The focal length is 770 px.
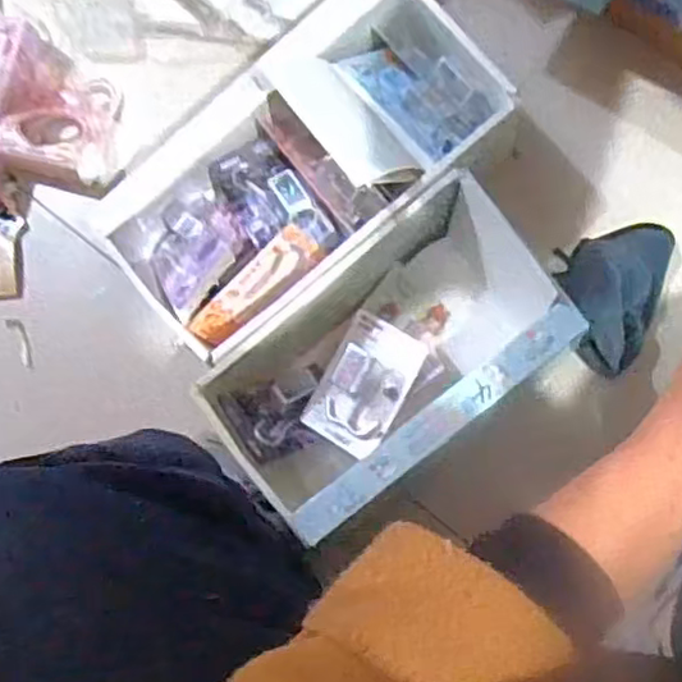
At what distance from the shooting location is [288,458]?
2.550 feet

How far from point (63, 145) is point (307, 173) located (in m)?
0.284

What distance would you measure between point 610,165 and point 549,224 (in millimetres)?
85

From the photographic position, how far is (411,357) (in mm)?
746

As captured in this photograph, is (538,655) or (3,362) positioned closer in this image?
(538,655)

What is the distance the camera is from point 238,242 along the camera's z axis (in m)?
0.808

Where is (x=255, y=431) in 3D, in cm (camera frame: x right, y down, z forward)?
(-7.9, 9.6, 77.4)

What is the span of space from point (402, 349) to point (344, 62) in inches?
11.26

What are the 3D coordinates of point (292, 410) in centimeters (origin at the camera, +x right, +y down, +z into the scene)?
(-4.3, 7.5, 78.1)

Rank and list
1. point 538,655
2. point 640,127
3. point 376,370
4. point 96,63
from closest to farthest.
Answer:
point 538,655 → point 376,370 → point 640,127 → point 96,63

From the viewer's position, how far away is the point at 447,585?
0.990ft

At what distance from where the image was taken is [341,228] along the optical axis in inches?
32.12

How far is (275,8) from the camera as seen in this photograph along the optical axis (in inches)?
34.63

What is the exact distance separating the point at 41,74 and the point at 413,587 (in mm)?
823

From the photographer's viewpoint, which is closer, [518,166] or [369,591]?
[369,591]

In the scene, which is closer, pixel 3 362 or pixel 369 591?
pixel 369 591

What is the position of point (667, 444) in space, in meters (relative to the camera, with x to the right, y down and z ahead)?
(0.136, 0.043, 0.303)

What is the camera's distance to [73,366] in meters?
0.893

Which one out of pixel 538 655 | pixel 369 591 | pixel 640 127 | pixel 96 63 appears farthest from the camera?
pixel 96 63

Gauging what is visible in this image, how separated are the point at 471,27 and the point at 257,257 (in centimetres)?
32.7

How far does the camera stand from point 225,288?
0.795 metres

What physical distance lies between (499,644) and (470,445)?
492mm

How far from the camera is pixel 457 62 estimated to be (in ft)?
2.702
